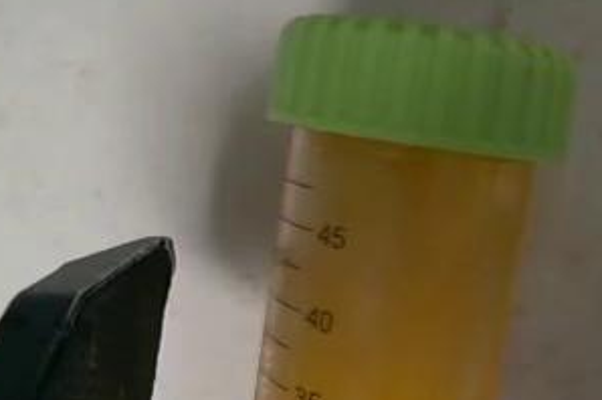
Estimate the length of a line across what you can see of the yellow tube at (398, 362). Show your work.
Actual size ≈ 2.8 cm
Edges: (260, 347), (499, 373)
Size in the image = √((499 − 260)² + (373 − 347)²) = 240 px
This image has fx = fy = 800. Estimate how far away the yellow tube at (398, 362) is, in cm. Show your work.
Distance from the camera = focal length × actual size / size in the image = 800 × 2.8 / 240 = 9.3 cm
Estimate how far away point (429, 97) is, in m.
0.080
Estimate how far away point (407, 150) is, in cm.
8.4
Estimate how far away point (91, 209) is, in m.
0.116
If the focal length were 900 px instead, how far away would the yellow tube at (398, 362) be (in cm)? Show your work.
Distance from the camera = focal length × actual size / size in the image = 900 × 2.8 / 240 = 10.5 cm
